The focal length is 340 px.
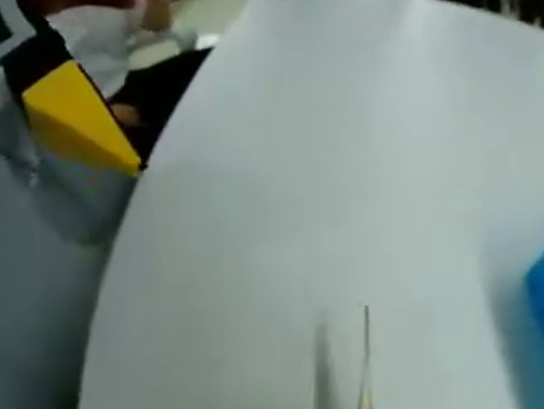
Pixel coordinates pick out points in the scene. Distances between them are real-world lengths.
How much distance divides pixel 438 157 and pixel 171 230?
182mm

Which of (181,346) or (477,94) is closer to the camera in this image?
(181,346)

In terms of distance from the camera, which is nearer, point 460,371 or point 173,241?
point 460,371

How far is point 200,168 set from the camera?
231mm

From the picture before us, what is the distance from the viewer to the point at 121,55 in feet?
2.481

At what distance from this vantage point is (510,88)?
290mm

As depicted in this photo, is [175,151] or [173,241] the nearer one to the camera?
[173,241]

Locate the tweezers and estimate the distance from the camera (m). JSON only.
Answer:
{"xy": [365, 366], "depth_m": 0.134}

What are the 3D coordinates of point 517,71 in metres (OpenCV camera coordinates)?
(0.282, -0.178, 0.319)

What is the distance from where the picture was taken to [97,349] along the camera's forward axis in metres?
0.155

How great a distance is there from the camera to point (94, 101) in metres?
0.092

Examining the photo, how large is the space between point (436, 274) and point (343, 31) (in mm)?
332

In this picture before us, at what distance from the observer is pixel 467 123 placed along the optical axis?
24.5 centimetres

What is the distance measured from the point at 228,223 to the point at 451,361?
139 mm

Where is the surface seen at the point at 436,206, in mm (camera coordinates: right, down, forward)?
(99, -1, 191)

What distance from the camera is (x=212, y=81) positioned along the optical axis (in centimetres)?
31.2

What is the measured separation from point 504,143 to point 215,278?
0.781 ft

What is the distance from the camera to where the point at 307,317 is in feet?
0.509
